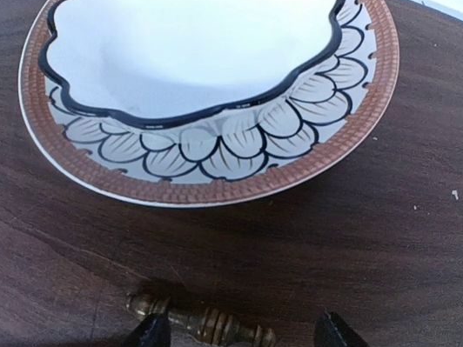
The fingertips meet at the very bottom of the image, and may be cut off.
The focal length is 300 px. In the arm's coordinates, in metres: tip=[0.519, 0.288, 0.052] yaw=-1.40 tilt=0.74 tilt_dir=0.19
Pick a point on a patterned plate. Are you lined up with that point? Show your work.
Patterned plate: at (307, 130)
Where the gripper would land if lowered vertically: (243, 315)
Gap right in the image ≈ 0.029 m
Gap up in the image ≈ 0.080 m
Image right, in the arm's axes = (cos(yaw), sin(yaw)) = (cos(-1.40), sin(-1.40)) = (0.170, -0.985)
Image up, in the arm's axes = (-sin(yaw), cos(yaw)) = (0.985, 0.170)
Move = gap right · image right + gap up · image up = 0.029 · (0.170, -0.985) + 0.080 · (0.985, 0.170) = (0.084, -0.015) m
Target = tip + move = (0.519, 0.288) + (0.084, -0.015) = (0.603, 0.273) m
Length of the move = √(0.084² + (-0.015)²) = 0.085 m
Lined up (within 0.02 m)? 0.085 ≥ 0.02, so no
